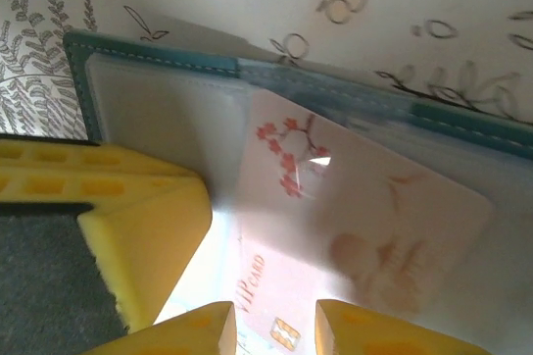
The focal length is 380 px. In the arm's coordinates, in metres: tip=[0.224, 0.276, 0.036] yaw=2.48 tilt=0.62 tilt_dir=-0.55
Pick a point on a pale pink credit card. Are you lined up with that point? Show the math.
Pale pink credit card: pixel (366, 200)
Spot straight below the gripper: (317, 268)
Offset right in the image ≈ 0.011 m
Offset up in the image ≈ 0.026 m
Image right, in the arm's axes = (cos(yaw), sin(yaw)) = (cos(2.48), sin(2.48)) = (-0.789, 0.614)
Image up, in the arm's axes = (-sin(yaw), cos(yaw)) = (-0.614, -0.789)
Move = offset right × image right + offset up × image up = 0.011 × (-0.789, 0.614) + 0.026 × (-0.614, -0.789) = (-0.025, -0.014) m
Target = tip + move = (0.224, 0.276) + (-0.025, -0.014) = (0.199, 0.262) m
Distance to move = √((-0.025)² + (-0.014)²) = 0.029 m
Lined up (within 0.02 m)? 0.029 ≥ 0.02, so no
